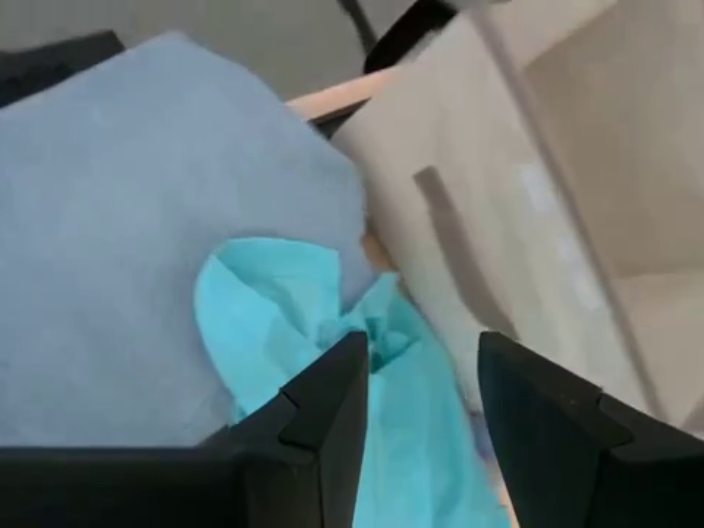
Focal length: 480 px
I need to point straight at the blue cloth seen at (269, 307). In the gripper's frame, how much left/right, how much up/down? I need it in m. 0.080 metres to the left / 0.074 metres down.
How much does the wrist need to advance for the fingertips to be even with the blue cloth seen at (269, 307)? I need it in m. 0.185 metres.
